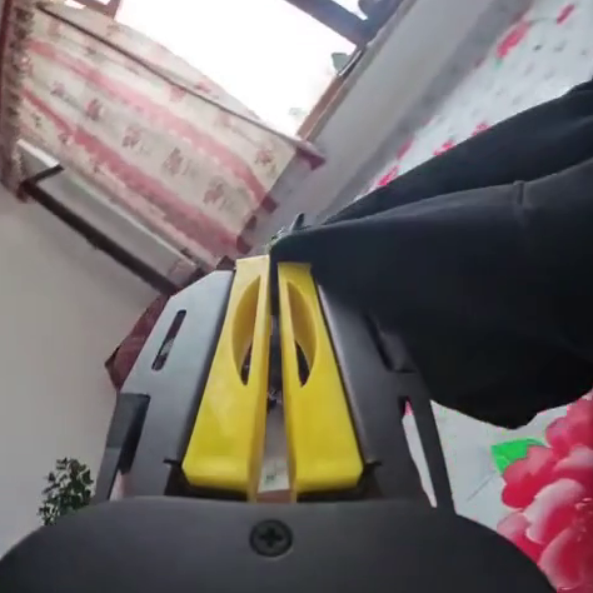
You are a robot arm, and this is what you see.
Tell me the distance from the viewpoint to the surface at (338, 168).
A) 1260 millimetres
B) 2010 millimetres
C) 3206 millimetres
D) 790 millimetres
B
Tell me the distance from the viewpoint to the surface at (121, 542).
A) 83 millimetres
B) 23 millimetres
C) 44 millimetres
C
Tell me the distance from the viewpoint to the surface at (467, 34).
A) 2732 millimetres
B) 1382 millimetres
B
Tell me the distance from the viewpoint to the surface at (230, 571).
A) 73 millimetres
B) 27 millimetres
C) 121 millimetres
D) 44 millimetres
D
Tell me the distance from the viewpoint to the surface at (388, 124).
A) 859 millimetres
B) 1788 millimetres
B
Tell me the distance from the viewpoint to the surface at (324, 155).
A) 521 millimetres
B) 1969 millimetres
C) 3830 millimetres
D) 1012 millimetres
B
